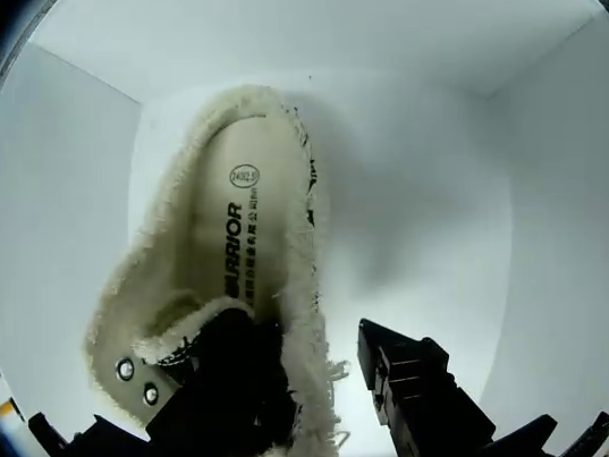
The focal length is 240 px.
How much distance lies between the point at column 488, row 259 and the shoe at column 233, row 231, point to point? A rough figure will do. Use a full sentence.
The Euclidean distance from the point at column 488, row 259 to the shoe at column 233, row 231 measures 16 cm.
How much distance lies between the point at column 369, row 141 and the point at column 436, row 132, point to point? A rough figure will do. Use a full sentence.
The Euclidean distance from the point at column 369, row 141 to the point at column 436, row 132 measures 5 cm.
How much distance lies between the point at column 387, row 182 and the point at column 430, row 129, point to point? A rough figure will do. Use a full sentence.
The Euclidean distance from the point at column 387, row 182 to the point at column 430, row 129 measures 5 cm.
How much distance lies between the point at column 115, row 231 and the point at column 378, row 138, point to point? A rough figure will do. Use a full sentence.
The Euclidean distance from the point at column 115, row 231 to the point at column 378, row 138 measures 19 cm.
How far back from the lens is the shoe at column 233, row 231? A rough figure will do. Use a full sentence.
The shoe at column 233, row 231 lies at roughly 10 cm from the camera.
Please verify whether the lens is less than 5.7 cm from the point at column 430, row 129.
no
